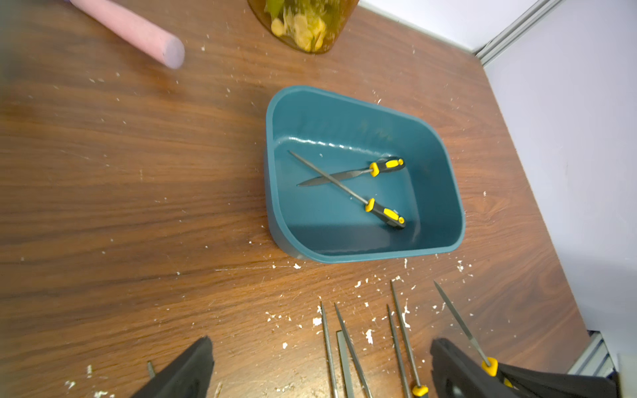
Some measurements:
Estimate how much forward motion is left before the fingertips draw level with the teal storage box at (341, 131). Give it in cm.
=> Roughly 23.6 cm.
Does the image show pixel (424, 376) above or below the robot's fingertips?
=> Pixel (424, 376) appears below the robot's fingertips in the image.
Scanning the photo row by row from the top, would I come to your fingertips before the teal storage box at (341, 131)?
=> No.
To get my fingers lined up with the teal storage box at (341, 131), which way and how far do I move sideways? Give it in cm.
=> Around 2.9 cm to the right.
